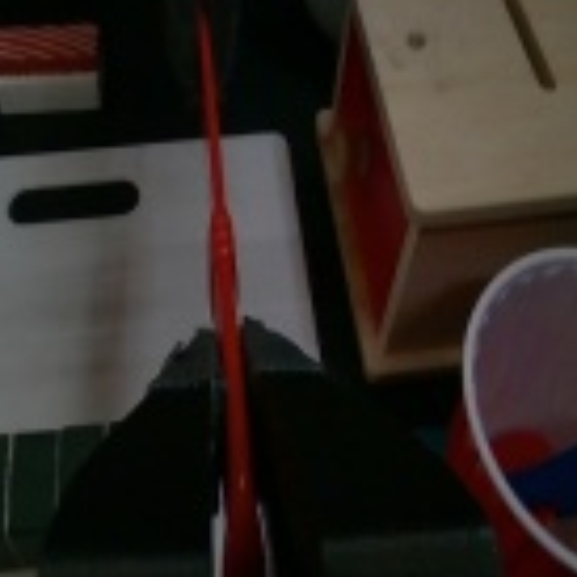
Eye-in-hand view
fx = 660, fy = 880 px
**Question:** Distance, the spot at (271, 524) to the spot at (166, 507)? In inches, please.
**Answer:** About 1.5 inches

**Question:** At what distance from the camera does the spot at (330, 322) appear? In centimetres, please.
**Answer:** About 33.5 centimetres

